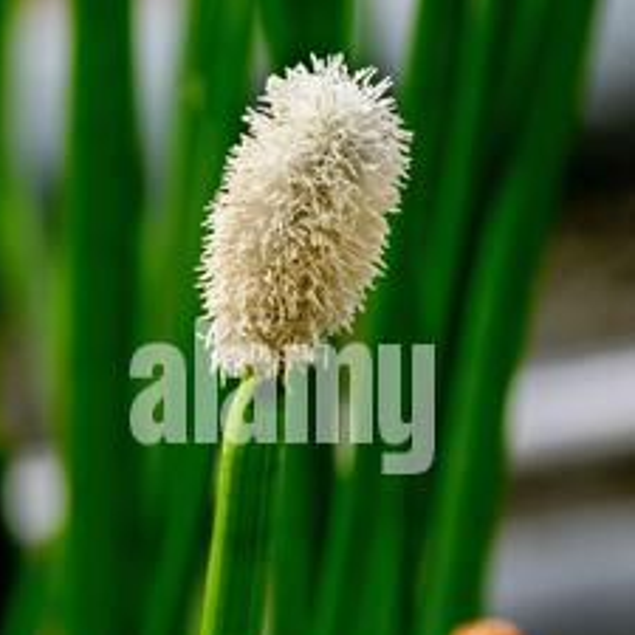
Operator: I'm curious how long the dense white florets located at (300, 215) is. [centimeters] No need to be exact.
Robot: Around 2 centimeters
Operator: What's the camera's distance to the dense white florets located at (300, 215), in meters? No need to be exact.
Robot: Around 0.24 meters
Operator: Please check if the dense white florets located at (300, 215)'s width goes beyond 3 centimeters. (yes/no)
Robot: No
